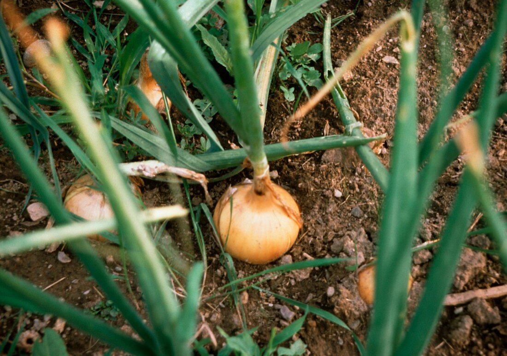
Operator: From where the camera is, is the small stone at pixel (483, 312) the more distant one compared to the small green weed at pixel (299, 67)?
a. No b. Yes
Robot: a
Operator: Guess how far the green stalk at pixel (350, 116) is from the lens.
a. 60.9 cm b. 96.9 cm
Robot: a
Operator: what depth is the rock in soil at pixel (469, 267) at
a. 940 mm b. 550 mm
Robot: b
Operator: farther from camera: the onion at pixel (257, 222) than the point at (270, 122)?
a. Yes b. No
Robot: b
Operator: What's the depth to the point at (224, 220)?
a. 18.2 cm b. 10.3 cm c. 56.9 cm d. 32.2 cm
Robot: c
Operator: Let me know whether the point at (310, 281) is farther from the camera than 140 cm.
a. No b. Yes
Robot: a
